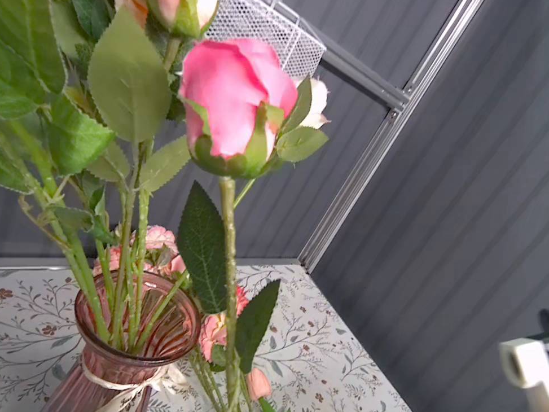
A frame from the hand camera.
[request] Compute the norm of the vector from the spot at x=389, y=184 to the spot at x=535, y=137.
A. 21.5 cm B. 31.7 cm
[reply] B.
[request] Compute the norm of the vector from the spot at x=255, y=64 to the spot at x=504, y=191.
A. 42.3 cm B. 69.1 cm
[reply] B.
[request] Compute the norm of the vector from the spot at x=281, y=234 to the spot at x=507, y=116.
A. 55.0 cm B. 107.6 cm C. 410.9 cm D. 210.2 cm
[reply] A.
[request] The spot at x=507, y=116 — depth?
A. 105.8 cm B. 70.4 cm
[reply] B.
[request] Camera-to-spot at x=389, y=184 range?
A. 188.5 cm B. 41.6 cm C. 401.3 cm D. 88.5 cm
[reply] D.
